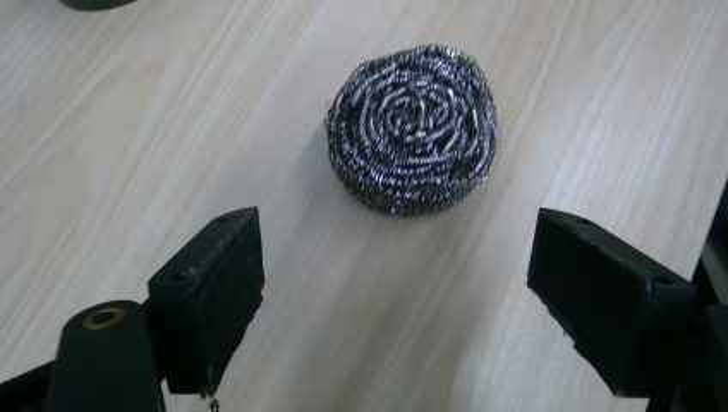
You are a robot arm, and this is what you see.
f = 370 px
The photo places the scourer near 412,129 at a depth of one hundred sixteen millimetres.
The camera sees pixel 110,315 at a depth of sixty-six millimetres.
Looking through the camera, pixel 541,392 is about one hundred thirty-five millimetres away.
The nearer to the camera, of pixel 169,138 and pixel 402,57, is pixel 402,57.
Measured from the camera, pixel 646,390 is sixty-nine millimetres away.
